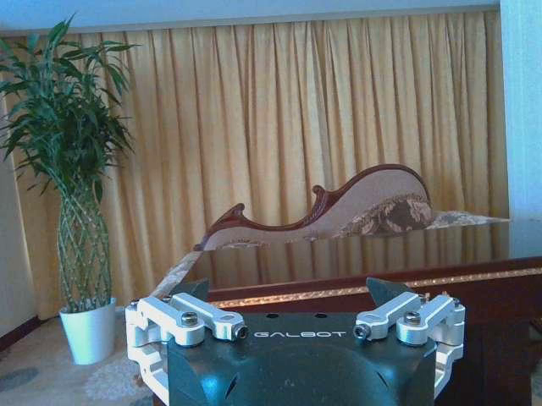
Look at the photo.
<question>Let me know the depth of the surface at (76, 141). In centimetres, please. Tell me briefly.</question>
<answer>The surface at (76, 141) appears at a camera distance of 200 centimetres.</answer>
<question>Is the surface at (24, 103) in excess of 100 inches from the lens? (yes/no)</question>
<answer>No.</answer>
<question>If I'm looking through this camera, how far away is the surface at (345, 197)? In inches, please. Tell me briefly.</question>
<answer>The z-distance from the camera to the surface at (345, 197) is 93 inches.</answer>
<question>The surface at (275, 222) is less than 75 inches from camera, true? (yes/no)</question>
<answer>No.</answer>
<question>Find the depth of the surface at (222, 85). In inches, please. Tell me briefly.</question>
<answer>The distance from the camera to the surface at (222, 85) is 109 inches.</answer>
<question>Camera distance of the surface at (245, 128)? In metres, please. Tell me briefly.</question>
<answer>In this image, the depth of the surface at (245, 128) is roughly 2.81 metres.</answer>
